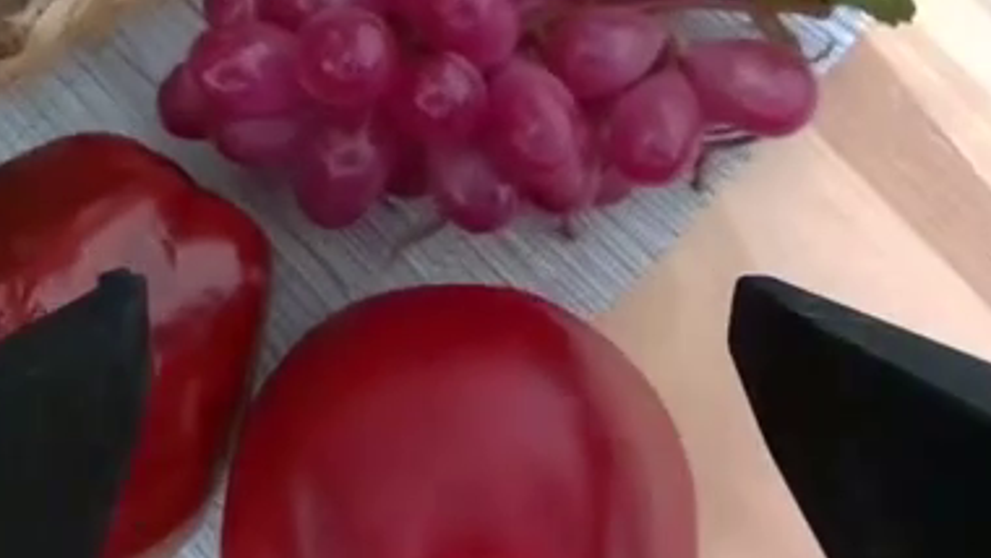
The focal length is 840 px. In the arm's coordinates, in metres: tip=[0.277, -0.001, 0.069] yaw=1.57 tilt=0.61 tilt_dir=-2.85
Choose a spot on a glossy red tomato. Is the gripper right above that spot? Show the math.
Glossy red tomato: at (457, 455)
Spot straight below the gripper: (470, 312)
Gap right in the image ≈ -0.002 m
Gap up in the image ≈ -0.020 m
Image right, in the arm's axes = (cos(yaw), sin(yaw)) = (cos(1.57), sin(1.57)) = (0.001, 1.000)
Image up, in the arm's axes = (-sin(yaw), cos(yaw)) = (-1.000, 0.001)
Move = gap right × image right + gap up × image up = -0.002 × (0.001, 1.000) + (-0.020) × (-1.000, 0.001) = (0.020, -0.002) m
Goal = tip + move = (0.277, -0.001) + (0.020, -0.002) = (0.297, -0.003) m
Distance to move = √(0.020² + (-0.002)²) = 0.02010 m
Lined up (within 0.02 m)? 0.02010 ≥ 0.02, so no
